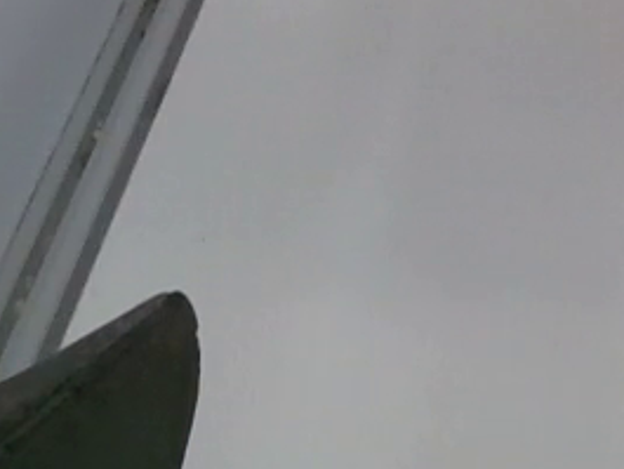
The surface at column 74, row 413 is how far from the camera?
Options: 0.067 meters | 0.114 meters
0.114 meters
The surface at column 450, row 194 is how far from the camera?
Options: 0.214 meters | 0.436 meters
0.436 meters
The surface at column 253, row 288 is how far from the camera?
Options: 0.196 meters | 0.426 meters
0.426 meters
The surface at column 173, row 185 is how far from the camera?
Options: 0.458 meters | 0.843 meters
0.458 meters
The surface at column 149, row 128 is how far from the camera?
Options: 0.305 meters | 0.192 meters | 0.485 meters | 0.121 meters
0.485 meters
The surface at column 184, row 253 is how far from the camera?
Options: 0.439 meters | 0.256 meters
0.439 meters
